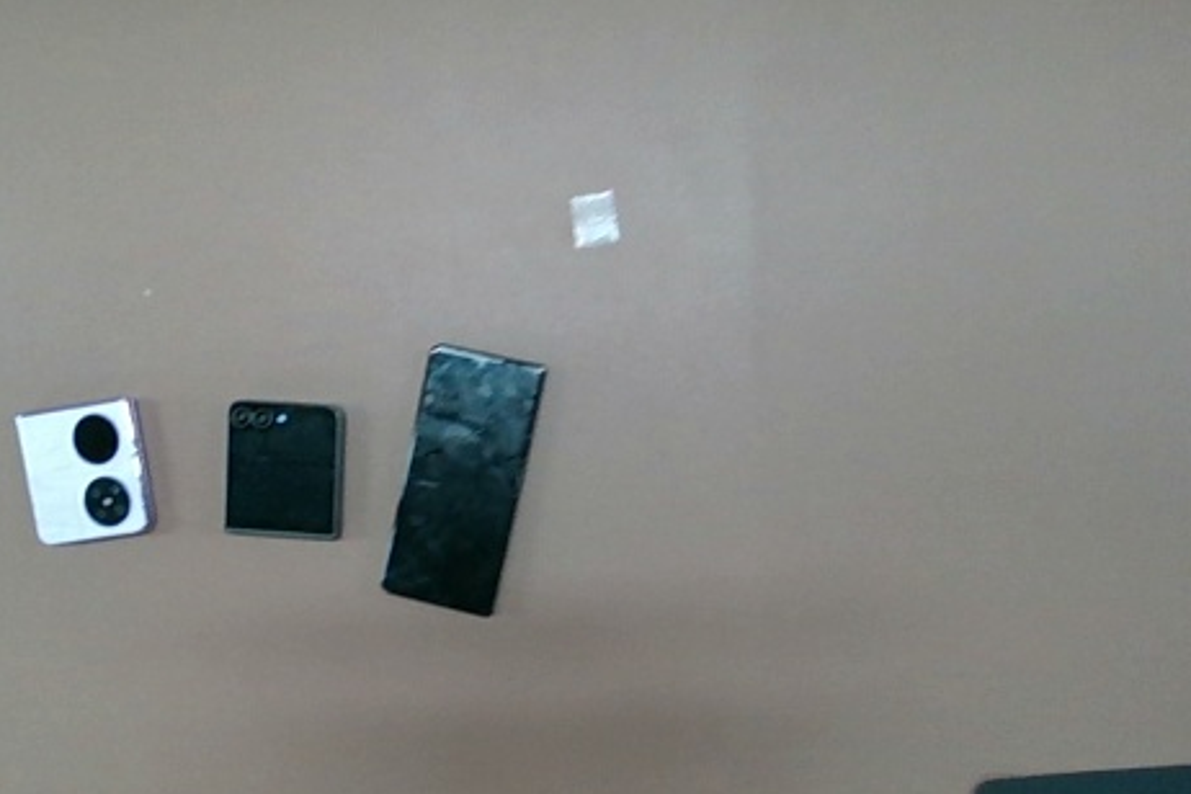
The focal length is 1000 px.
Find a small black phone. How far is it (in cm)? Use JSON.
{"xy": [480, 398], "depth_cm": 60.4}
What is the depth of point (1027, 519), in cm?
58.1
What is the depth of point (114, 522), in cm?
63.3
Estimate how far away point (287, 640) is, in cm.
64.3
